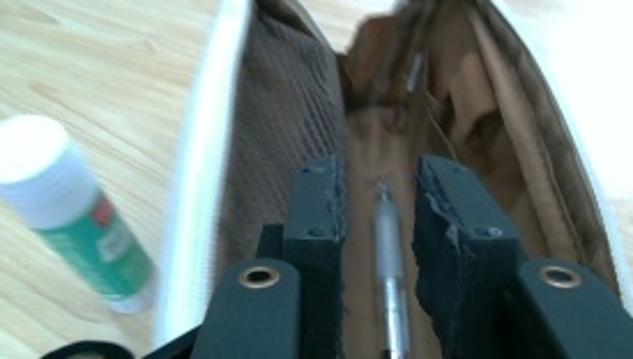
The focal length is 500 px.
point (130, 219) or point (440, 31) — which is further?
point (130, 219)

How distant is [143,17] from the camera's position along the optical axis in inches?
13.77

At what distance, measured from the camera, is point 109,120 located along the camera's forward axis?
0.953 ft

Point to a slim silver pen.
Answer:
(387, 284)

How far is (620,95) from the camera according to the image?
0.27 metres

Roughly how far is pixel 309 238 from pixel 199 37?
0.29 m

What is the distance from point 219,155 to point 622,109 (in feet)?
0.80

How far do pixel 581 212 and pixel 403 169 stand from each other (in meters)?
0.14

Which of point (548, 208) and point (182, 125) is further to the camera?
point (182, 125)

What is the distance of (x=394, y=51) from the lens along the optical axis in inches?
9.20

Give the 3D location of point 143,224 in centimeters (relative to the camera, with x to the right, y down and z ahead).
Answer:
(-8.3, 2.2, 24.6)

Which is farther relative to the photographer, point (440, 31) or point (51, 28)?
point (51, 28)

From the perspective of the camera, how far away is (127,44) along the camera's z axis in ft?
1.09

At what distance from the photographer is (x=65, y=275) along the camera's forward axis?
233 millimetres

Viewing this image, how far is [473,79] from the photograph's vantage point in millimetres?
158

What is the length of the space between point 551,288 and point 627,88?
0.26 meters

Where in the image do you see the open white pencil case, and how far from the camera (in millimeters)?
[196,192], 110 millimeters

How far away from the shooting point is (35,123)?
0.16 m

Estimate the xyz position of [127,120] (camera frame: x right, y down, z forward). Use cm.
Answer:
(-10.7, -3.4, 28.9)
